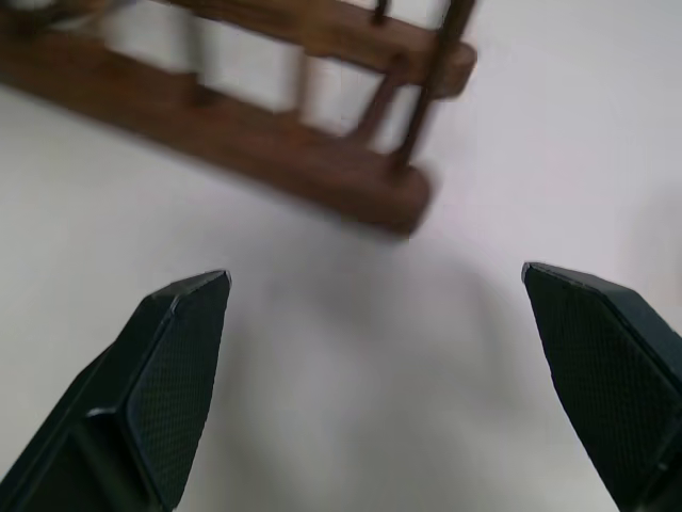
Estimate how far from the lens the surface at column 291, row 240 is. Measure in centimetres. No need to be exact. -> 14
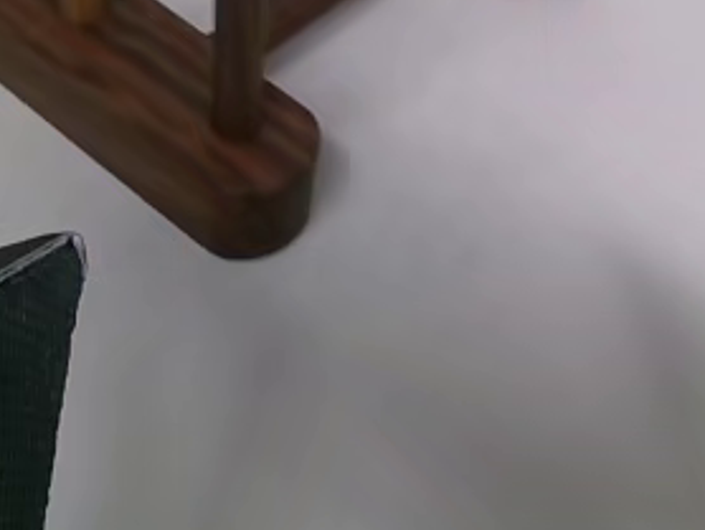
Estimate how far from the lens the surface at column 1, row 117 is. Measure in centimetres. No need to be exact. -> 17
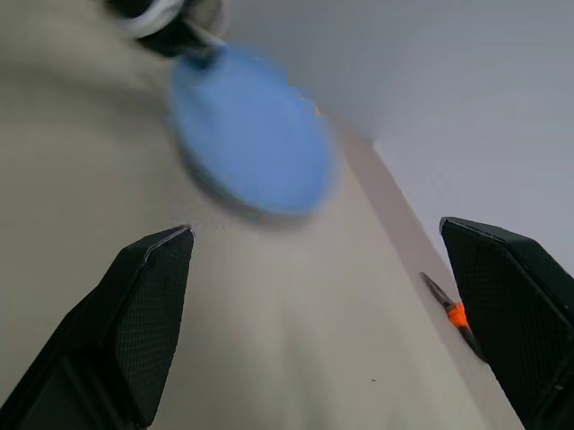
Estimate how far from the lens the surface at column 504, row 334 is. Measure in centimetres. No need to be exact. -> 7
